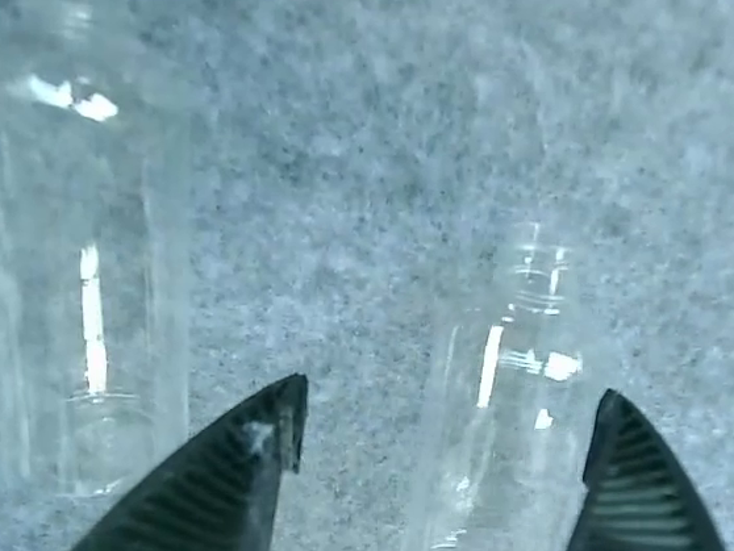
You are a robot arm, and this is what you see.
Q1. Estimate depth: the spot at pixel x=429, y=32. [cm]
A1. 13.2

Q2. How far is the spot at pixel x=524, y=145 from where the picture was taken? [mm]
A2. 141

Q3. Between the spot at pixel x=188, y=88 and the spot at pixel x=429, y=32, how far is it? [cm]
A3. 5.6

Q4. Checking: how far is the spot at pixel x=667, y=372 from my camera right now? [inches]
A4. 6.5

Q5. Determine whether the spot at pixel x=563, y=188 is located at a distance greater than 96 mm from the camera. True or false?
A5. True.

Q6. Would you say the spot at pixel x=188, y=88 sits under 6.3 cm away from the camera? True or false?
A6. False.

